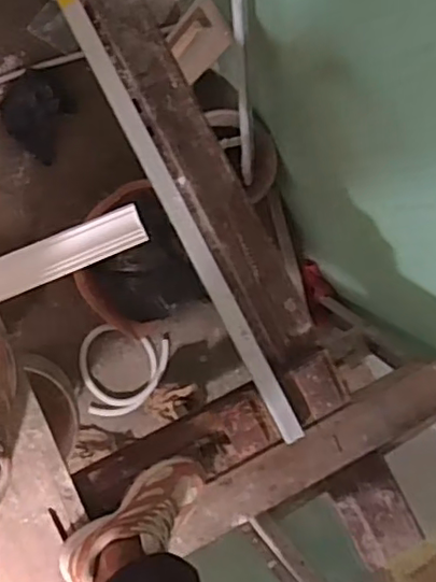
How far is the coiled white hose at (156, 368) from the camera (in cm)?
192.0
